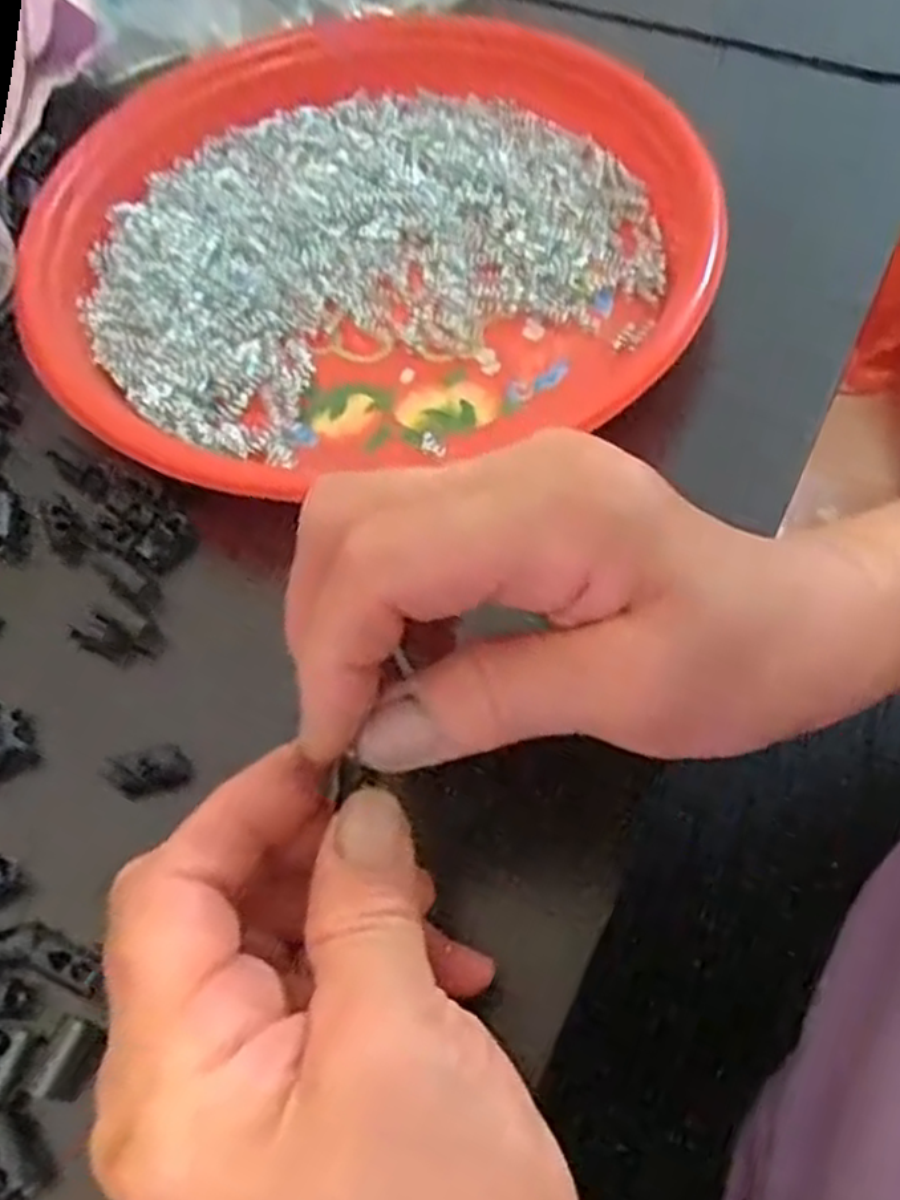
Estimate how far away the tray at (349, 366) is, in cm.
35.1
